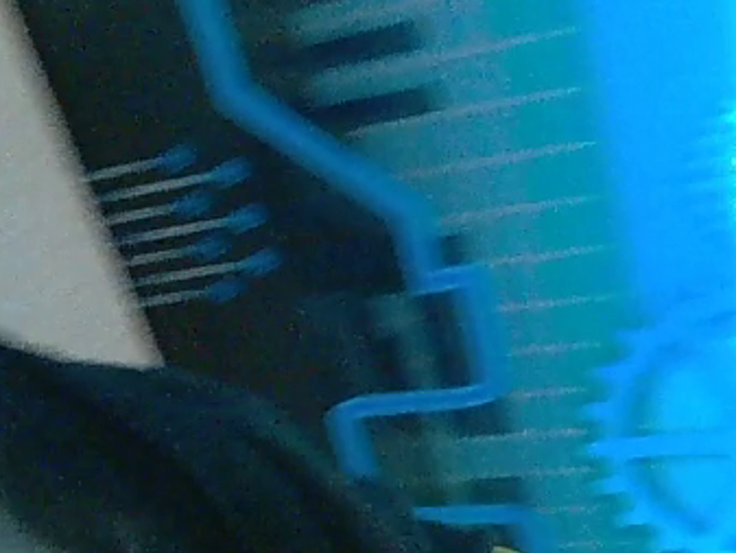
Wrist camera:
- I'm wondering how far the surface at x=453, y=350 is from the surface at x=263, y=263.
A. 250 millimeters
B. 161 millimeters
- B
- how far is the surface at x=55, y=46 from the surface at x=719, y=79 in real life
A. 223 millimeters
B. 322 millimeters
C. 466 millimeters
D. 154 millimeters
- C
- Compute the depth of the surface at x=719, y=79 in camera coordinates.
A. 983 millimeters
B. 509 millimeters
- B
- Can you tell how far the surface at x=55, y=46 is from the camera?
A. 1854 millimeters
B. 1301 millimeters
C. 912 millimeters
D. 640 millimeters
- D
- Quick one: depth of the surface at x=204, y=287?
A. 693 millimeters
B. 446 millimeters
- A
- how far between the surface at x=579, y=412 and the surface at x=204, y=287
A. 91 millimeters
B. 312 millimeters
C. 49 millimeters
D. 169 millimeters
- B
